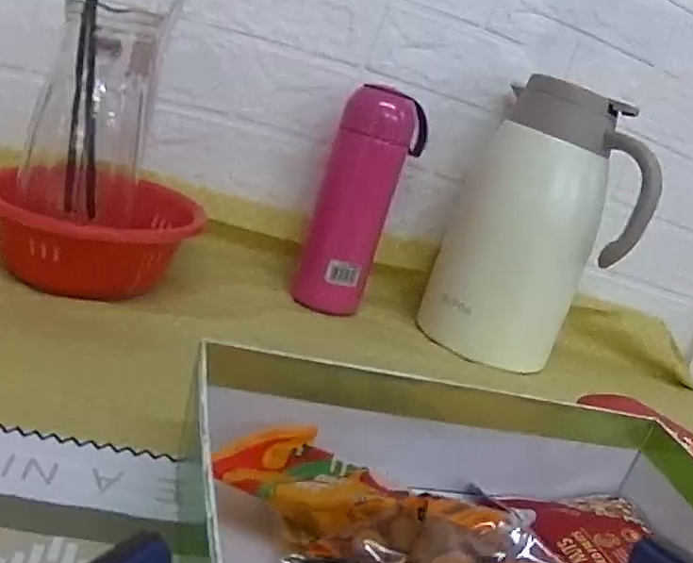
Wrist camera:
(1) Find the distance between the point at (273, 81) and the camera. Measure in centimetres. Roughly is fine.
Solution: Estimated at 62 centimetres.
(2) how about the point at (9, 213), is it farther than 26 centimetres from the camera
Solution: yes
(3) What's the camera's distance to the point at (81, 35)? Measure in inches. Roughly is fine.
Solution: Approximately 17 inches.
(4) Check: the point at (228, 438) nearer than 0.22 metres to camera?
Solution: no
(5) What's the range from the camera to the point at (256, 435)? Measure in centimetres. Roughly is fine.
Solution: I'd estimate 32 centimetres.
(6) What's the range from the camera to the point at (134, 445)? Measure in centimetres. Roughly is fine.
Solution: The depth is 34 centimetres.
